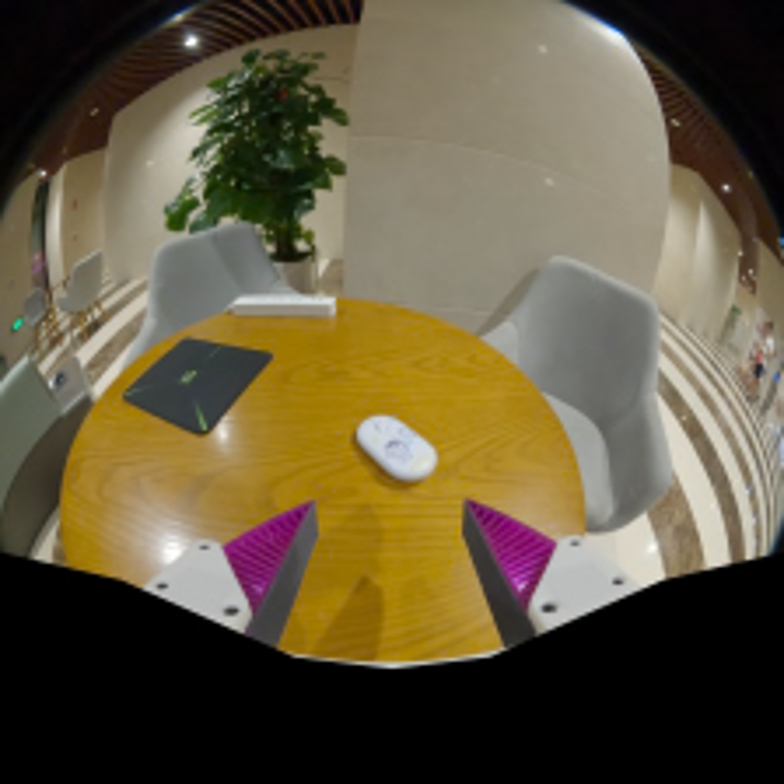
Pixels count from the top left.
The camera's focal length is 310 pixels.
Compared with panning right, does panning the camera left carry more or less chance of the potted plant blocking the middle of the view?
more
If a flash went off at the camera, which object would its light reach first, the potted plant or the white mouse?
the white mouse
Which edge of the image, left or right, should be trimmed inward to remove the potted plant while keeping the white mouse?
left
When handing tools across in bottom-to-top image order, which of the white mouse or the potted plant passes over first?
the white mouse
